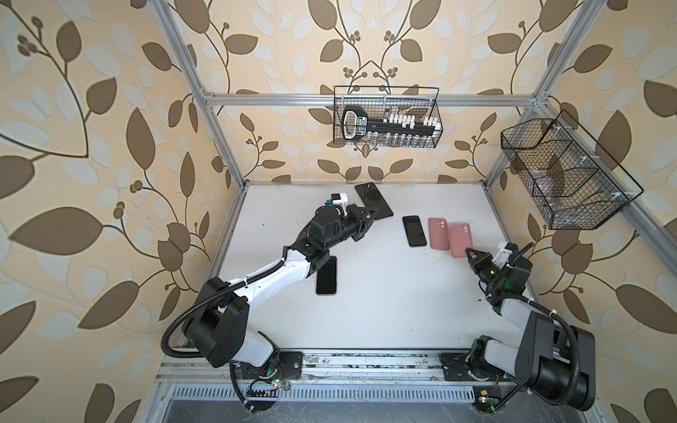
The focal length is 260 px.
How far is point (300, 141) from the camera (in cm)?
109.1
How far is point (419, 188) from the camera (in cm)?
123.4
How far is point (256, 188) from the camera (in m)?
1.22
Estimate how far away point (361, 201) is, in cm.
77.6
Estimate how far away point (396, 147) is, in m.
1.14
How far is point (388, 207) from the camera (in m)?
0.78
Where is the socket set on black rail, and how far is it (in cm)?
(356, 123), 84.5 cm
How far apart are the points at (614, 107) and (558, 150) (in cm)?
16.0
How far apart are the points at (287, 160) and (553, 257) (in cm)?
108.1
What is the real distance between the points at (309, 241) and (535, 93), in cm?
94.0
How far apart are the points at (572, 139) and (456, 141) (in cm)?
39.8
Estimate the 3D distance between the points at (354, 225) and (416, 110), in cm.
53.4
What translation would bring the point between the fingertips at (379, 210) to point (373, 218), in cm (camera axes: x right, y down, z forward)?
-1.9, 2.2, -3.7
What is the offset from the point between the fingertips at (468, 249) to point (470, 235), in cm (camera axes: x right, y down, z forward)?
2.3, -4.7, 3.3
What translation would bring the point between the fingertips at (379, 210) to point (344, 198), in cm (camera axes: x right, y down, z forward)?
-10.2, -3.4, 0.6
